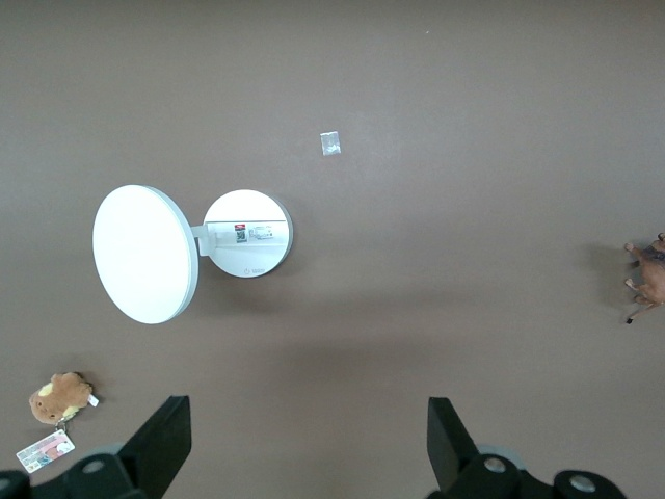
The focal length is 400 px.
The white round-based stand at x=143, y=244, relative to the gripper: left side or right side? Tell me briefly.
Looks like left.

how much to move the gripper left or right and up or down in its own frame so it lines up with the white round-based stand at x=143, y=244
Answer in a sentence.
Go 5.8 inches to the left and 2.2 inches up.

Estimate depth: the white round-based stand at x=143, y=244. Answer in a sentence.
That's 12.9 inches.

